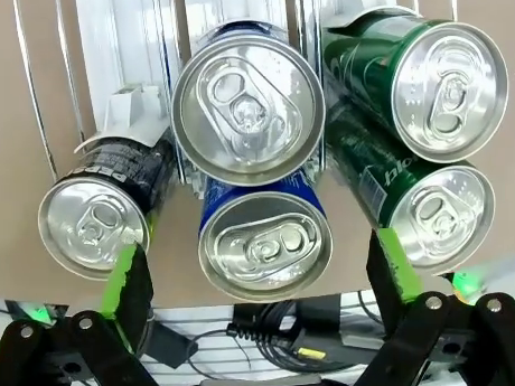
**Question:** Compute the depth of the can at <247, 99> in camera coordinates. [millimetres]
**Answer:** It's 131 mm away.

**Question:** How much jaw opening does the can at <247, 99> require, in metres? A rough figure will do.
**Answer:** Looks like 0.05 m.

